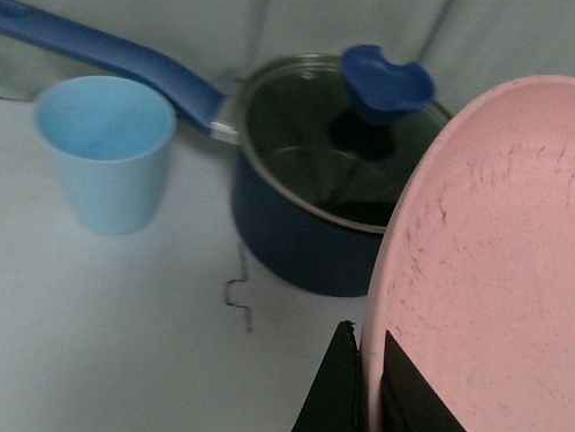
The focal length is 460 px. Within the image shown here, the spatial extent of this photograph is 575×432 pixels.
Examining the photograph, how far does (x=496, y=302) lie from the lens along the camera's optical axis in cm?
13.5

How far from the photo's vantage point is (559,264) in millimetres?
155

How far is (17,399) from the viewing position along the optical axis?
9.84 inches

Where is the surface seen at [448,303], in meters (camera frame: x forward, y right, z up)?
(0.126, 0.045, -0.025)

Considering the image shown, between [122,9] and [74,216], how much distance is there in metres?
0.143

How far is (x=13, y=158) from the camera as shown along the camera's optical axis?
13.71 inches

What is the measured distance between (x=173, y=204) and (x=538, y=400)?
0.934 ft

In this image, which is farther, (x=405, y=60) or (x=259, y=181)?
(x=405, y=60)

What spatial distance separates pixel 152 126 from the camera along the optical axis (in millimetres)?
307

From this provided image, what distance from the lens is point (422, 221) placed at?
13.1 centimetres

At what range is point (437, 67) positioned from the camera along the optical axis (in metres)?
0.366

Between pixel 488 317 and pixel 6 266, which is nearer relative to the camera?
pixel 488 317

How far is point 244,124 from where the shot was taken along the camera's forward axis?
0.298m

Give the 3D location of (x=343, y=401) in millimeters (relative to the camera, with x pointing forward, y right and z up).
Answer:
(73, 9, -30)

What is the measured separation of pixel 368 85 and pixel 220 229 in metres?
0.153

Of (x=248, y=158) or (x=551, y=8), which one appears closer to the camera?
(x=248, y=158)

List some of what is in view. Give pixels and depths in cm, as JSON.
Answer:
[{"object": "light blue cup", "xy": [108, 149], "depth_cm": 32.9}, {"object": "dark blue saucepan", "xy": [300, 212], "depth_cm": 26.2}]

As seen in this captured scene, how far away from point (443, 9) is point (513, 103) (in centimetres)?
22.5
